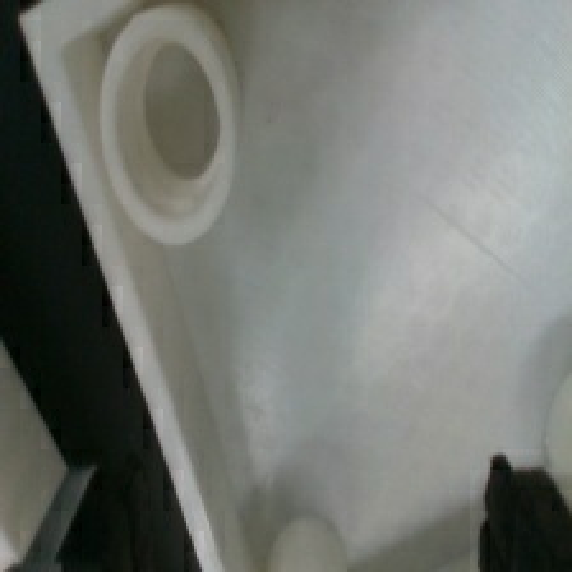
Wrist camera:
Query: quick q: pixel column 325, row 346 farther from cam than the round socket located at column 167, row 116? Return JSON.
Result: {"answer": true}
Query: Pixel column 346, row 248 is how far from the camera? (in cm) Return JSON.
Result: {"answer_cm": 13.7}
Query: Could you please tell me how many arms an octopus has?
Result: Eight
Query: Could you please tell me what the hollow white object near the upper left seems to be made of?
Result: Probably plastic
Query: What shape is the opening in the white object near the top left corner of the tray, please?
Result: Round
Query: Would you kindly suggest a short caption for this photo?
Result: White ring in a pale tray
